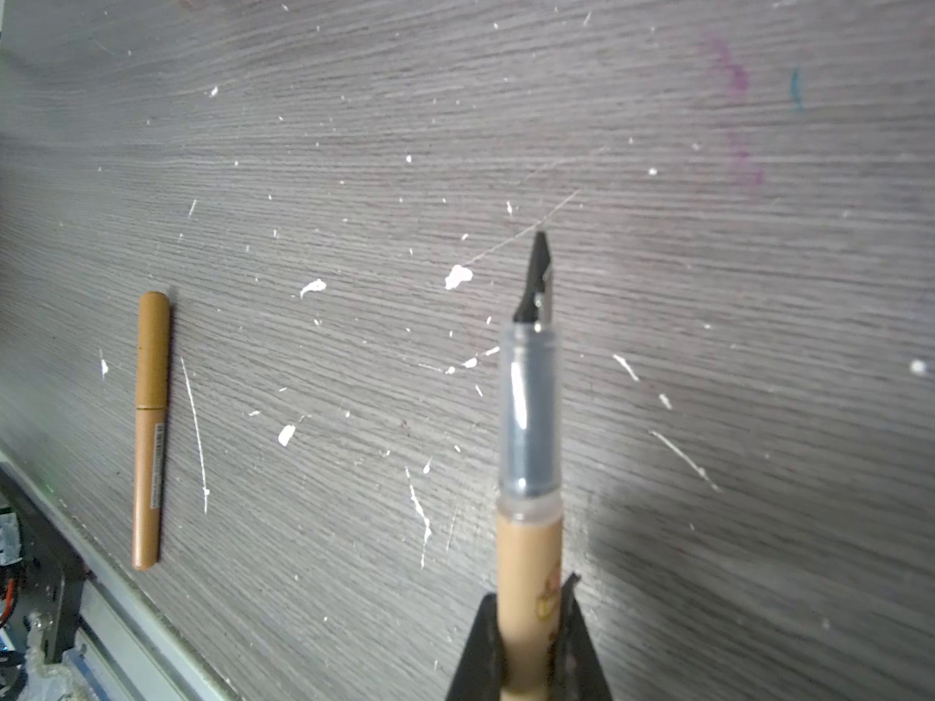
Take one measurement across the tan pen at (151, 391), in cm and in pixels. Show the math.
Physical size ≈ 13.9 cm
Endpoints: (144, 569), (155, 291)
Size in pixels = sqrt((155 - 144)^2 + (569 - 291)^2) = 278 px
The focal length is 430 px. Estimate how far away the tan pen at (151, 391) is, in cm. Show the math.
Distance = focal length * physical size / size in pixels = 430 * 13.9 / 278 = 21.5 cm
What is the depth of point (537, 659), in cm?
7.7
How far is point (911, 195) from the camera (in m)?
0.09
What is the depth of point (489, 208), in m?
0.14
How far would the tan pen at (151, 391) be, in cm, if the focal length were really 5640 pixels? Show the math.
Distance = focal length * physical size / size in pixels = 5640 * 13.9 / 278 = 282.0 cm
